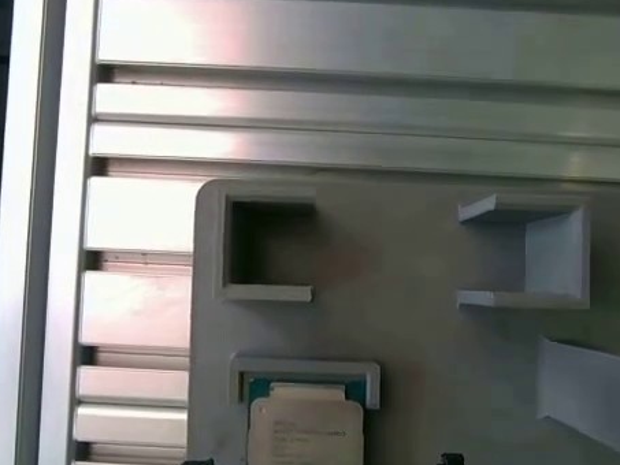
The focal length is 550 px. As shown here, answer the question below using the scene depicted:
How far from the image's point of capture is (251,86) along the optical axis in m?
0.23

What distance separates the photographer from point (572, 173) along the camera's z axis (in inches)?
9.21

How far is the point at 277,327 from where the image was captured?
21.7cm

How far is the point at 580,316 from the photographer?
8.74 inches

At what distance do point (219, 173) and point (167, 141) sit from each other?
26mm

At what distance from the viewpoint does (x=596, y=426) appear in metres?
0.18

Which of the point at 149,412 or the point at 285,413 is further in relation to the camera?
the point at 149,412

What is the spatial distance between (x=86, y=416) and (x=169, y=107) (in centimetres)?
13.5

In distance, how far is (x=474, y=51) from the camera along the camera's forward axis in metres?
0.24

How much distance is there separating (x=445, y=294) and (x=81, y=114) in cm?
17.0

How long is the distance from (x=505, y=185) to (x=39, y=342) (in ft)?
0.68

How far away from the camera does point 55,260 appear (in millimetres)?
224

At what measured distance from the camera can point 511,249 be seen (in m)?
0.22

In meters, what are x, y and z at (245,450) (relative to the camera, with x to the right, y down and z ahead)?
(-0.026, 0.087, 0.212)

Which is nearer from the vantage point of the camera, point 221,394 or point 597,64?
point 221,394

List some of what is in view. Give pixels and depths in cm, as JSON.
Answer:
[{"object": "grey holder", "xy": [431, 379], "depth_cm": 21.8}, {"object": "slatted metal table", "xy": [404, 49], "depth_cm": 23.6}, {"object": "chip", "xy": [304, 449], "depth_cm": 19.9}]

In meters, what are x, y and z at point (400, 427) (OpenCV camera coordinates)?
(0.036, 0.078, 0.216)
